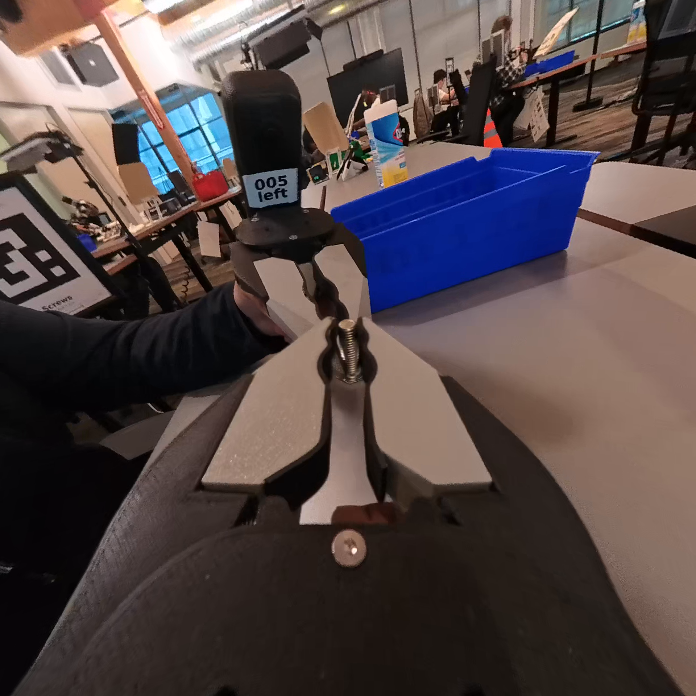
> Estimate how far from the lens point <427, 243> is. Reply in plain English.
The distance from the camera to point <427, 243> is 33.3 cm.
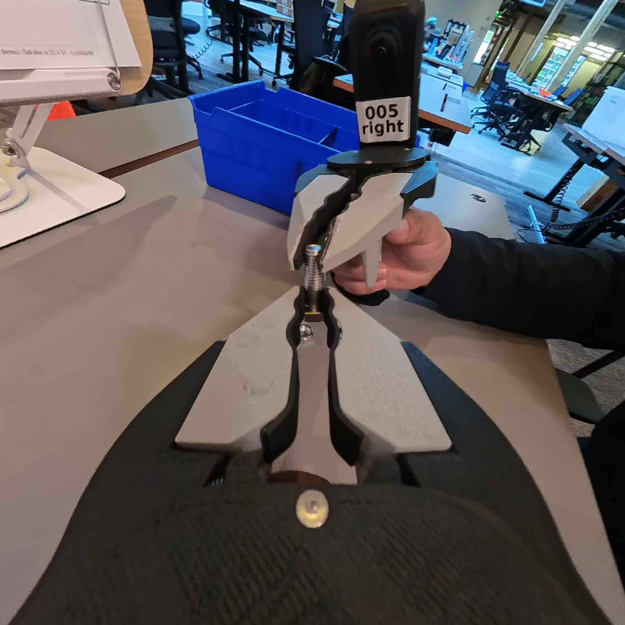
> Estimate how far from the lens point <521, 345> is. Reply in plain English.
The distance from the camera to point <521, 345> is 32.2 cm.
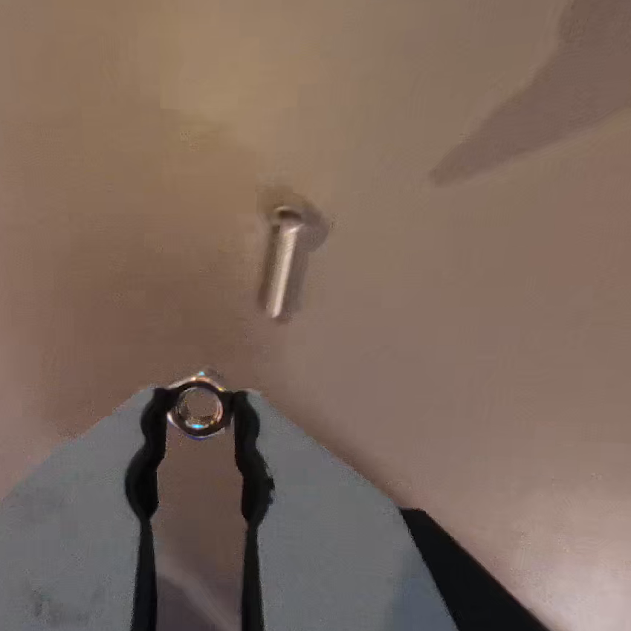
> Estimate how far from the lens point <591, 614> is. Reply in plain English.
The distance from the camera to point <591, 614> is 22.4 cm.
